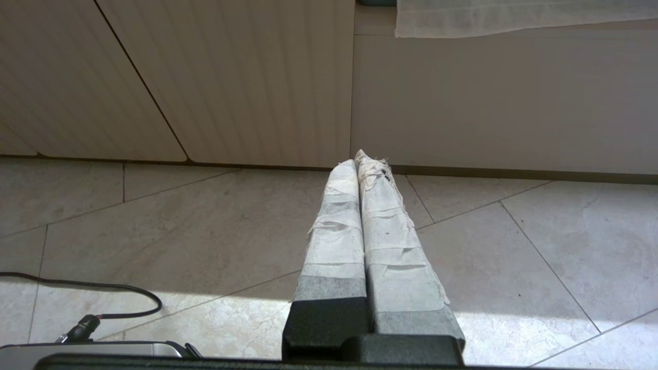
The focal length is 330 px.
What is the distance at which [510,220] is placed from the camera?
0.830m

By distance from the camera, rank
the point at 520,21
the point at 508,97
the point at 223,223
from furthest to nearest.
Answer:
the point at 223,223 > the point at 508,97 > the point at 520,21

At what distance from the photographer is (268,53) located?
23.31 inches

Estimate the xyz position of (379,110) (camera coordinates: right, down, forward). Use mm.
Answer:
(106, -165, 718)

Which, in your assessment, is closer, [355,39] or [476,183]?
[355,39]

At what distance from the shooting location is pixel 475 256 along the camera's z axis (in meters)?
0.772

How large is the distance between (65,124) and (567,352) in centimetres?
122.3

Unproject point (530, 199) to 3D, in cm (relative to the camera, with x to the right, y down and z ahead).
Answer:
(53.1, 3.3, 86.7)

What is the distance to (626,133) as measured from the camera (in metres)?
0.725

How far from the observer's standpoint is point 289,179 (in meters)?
0.907

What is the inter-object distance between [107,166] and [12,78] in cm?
31.7

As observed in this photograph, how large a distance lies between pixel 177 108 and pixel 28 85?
0.312 meters

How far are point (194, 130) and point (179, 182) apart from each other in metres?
0.200

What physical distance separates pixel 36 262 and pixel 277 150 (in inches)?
25.14

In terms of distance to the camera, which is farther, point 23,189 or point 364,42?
point 23,189

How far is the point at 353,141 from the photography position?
79.6cm

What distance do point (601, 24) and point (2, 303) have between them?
4.275 ft

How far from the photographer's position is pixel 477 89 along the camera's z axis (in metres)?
0.652

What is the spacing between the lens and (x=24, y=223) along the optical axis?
33.16 inches

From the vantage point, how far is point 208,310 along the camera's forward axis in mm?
707

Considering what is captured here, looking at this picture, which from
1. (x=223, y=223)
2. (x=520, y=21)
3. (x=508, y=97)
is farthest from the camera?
(x=223, y=223)

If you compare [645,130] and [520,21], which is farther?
[645,130]

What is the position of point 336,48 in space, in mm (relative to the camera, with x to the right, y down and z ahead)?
(11, -242, 575)
